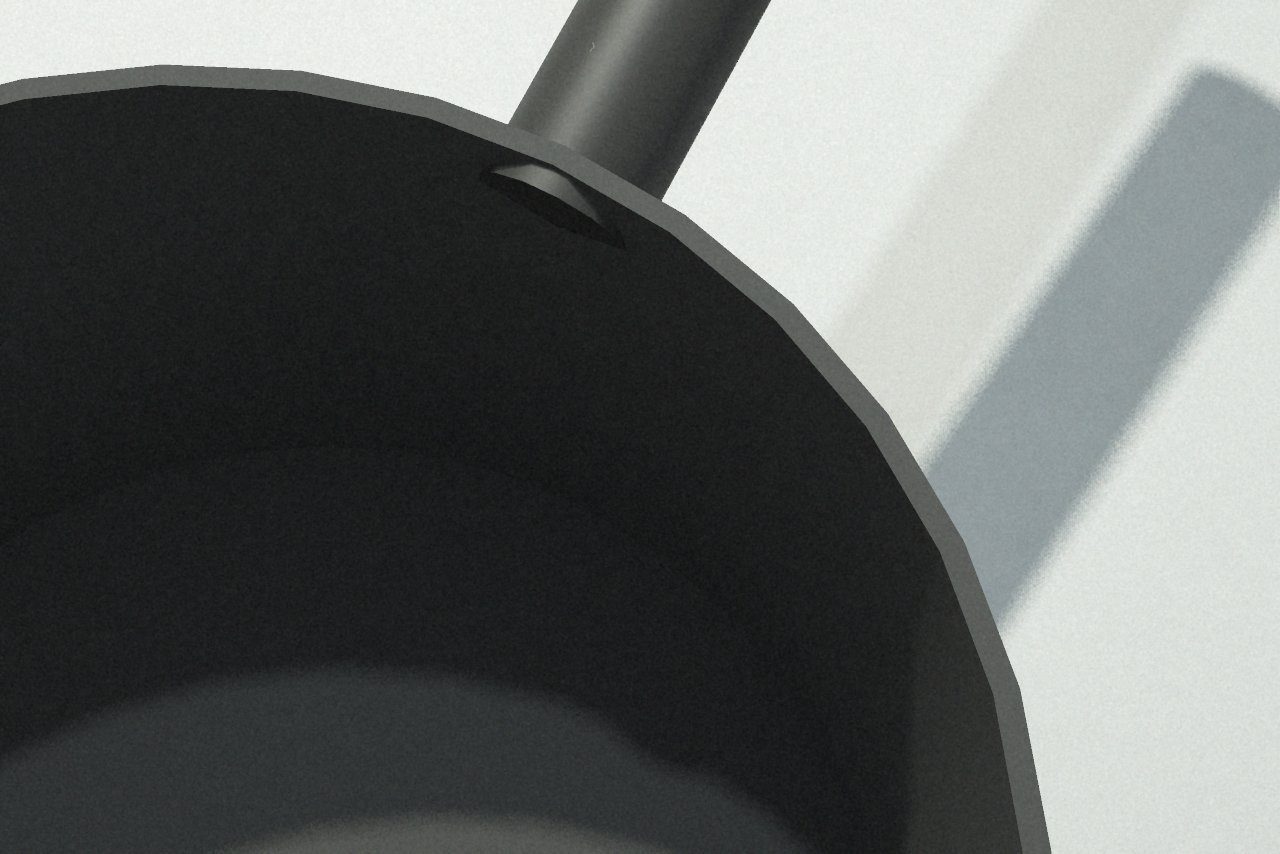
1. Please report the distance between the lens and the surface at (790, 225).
~36.4 cm.
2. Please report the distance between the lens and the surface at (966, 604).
~21.5 cm.
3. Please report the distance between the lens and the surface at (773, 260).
~36.1 cm.
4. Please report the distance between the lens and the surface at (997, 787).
~21.3 cm.
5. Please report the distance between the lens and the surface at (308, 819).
~31.8 cm.
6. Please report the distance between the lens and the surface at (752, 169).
~36.9 cm.
